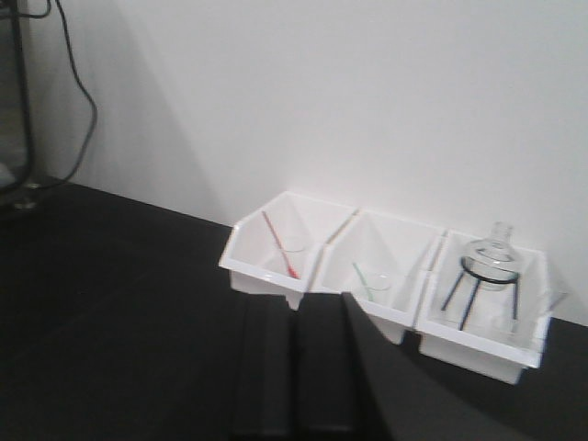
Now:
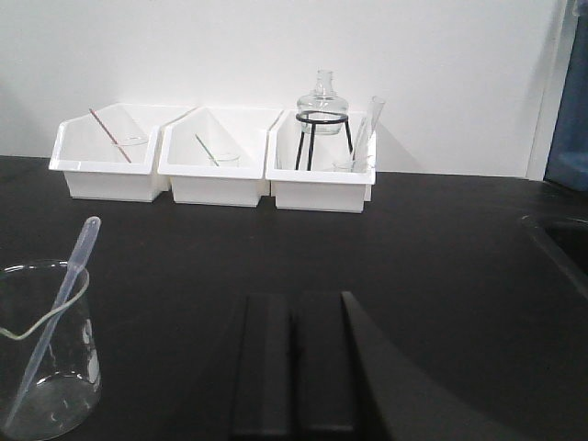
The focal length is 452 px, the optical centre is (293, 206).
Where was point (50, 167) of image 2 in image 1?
[221, 264]
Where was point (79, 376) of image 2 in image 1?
out of view
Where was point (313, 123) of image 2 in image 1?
[479, 278]
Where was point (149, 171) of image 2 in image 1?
[304, 290]
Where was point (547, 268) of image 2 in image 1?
out of view
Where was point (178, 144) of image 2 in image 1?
[335, 262]
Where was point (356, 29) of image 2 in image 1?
[545, 169]
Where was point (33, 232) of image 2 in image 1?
[199, 333]
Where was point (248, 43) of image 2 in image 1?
[421, 162]
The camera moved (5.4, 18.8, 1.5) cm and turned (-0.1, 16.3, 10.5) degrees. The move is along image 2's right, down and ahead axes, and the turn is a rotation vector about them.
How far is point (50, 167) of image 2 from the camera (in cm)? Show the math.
In image 1: (221, 264)
Lens distortion: small
Without the rotation = (221, 264) rotated by (0.1, -16.3, -10.5) degrees = (93, 294)
Parallax in y = 294 - 167 = 127 px
Pixels from centre = 294 - 206 = 88 px
Depth = (focal length × move down - pixels from centre × move ahead) / parallax = (452 × 18.8 - 88 × 1.5) / 127 = (8497.6 - 132) / 127 = 8365.6 / 127 = 65.9 cm
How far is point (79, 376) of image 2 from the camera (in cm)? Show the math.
In image 1: out of view, so can't triangulate
Depth by eye ≈ 32.0 cm
